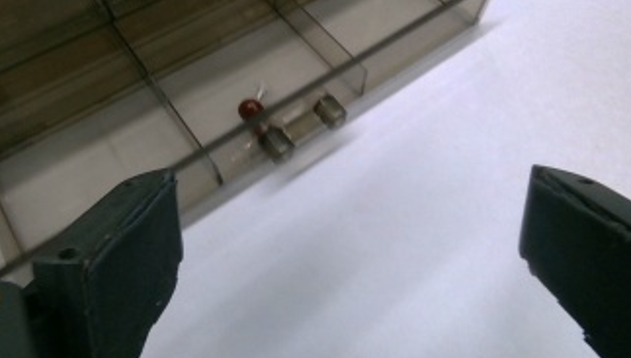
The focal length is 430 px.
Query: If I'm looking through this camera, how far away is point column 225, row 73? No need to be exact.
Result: 192 mm.
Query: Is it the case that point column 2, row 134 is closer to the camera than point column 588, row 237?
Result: No.
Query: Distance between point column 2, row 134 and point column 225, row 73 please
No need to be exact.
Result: 94 mm.
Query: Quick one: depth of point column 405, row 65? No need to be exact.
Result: 194 mm.
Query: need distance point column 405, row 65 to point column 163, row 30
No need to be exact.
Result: 110 mm.
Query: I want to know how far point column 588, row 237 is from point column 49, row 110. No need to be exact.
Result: 193 mm.
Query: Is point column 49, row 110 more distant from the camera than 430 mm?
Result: No.
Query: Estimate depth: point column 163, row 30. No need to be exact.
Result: 183 mm.
